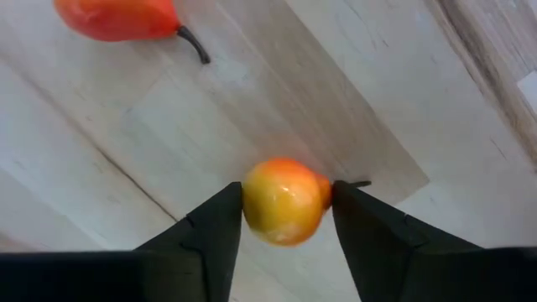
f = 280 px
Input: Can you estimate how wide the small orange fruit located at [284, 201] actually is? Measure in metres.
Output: 0.031
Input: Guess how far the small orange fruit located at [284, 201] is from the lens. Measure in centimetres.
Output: 9.2
